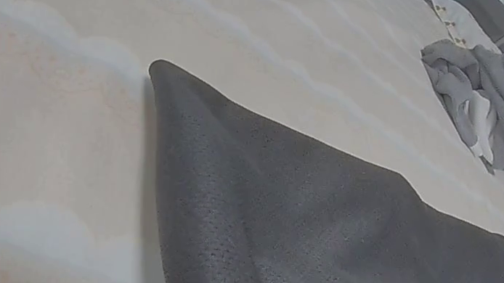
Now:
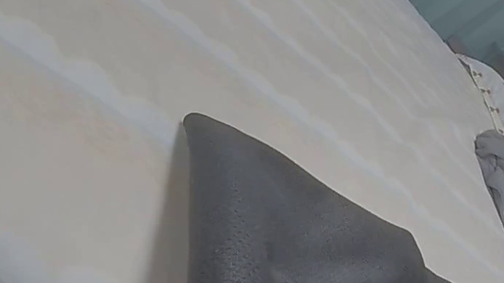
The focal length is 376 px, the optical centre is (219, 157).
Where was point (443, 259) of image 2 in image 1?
[322, 120]
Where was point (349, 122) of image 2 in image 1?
out of view
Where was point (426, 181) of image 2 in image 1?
[309, 40]
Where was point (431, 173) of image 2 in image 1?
[323, 38]
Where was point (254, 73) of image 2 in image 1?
out of view
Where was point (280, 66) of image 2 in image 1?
out of view
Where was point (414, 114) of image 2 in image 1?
out of view
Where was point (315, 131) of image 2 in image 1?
out of view
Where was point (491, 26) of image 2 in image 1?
out of view
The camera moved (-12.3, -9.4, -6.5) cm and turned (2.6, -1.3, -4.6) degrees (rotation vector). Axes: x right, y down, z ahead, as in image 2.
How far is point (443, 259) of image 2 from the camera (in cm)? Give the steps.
Same point in image 1: (322, 120)
Lens distortion: too large to triangulate
Depth by eye ≈ 28.7 cm
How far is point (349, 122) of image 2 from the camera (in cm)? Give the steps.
Same point in image 1: out of view, so can't triangulate
Depth by eye ≈ 28.2 cm
